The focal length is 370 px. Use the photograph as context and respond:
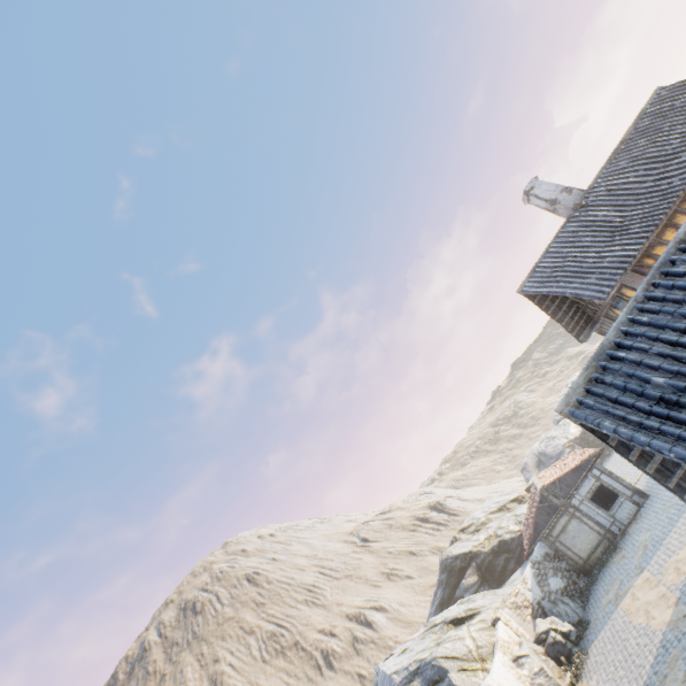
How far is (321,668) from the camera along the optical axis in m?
43.7

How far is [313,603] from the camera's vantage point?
5525cm

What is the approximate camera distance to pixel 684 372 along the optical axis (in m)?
4.02

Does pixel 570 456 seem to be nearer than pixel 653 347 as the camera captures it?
No

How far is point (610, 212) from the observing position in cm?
1375

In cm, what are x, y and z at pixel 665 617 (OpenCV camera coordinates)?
(1125, 956, 1238)

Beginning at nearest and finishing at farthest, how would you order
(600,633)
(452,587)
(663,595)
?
(663,595) < (600,633) < (452,587)

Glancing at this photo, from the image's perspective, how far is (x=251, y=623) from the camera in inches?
2253

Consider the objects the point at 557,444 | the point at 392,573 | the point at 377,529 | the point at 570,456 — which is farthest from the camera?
the point at 377,529

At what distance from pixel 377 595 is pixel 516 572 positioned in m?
29.9

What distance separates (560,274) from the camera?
13922 millimetres

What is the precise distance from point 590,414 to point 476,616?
22.3 m

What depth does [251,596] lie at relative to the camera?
6377cm

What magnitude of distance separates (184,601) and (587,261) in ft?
301

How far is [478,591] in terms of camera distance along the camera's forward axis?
100 ft

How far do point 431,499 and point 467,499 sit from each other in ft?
30.6

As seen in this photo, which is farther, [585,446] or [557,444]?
[557,444]

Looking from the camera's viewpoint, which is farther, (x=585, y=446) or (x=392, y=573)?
(x=392, y=573)

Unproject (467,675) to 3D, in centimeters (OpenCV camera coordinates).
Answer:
(582, 1550, 1681)

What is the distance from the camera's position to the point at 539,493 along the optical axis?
2236 cm

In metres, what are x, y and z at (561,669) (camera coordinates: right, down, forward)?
(9.65, 14.39, 15.77)

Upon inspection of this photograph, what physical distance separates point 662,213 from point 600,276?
2.57 metres

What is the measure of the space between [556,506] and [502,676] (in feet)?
35.7
